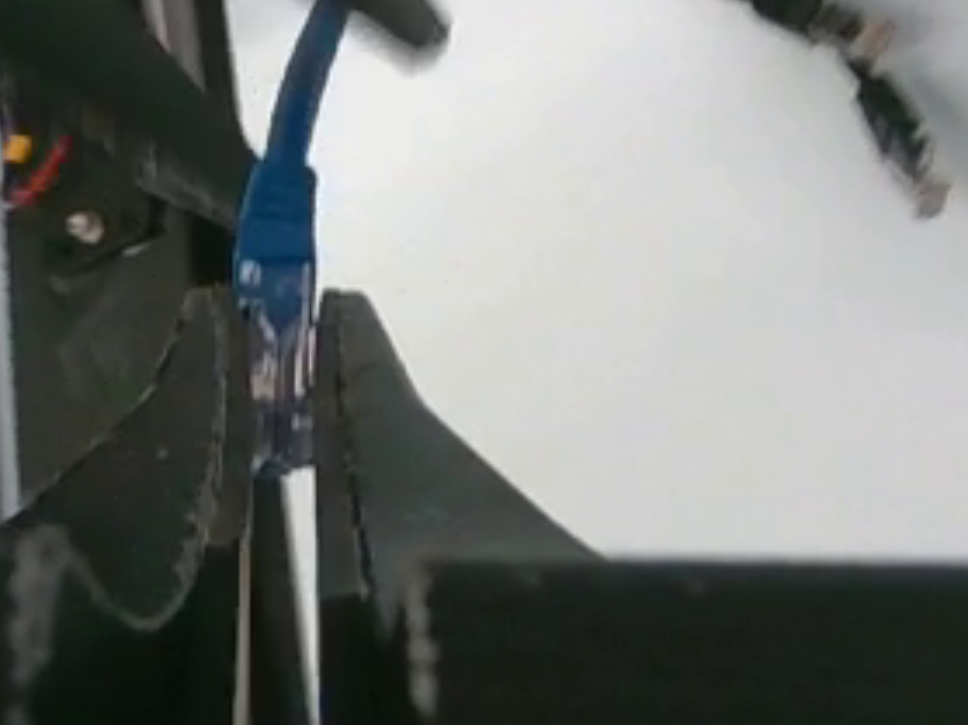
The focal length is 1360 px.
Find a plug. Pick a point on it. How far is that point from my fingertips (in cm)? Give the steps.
Where the fingertips would meet: pixel (286, 325), depth ≈ 14.9 cm
Plug: pixel (893, 126), depth ≈ 34.1 cm
Ahead = object depth - fingertip depth = 34.1 - 14.9 = 19.2 cm
Right of the fingertips ≈ 15.2 cm
Down from the fingertips ≈ -2.8 cm
Total distance = √(ahead² + right² + down²) = √(19.2² + 15.2² + (-2.8)²) = 24.6 cm
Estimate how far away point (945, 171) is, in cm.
34.0
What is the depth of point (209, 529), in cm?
8.4
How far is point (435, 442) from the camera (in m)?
0.100
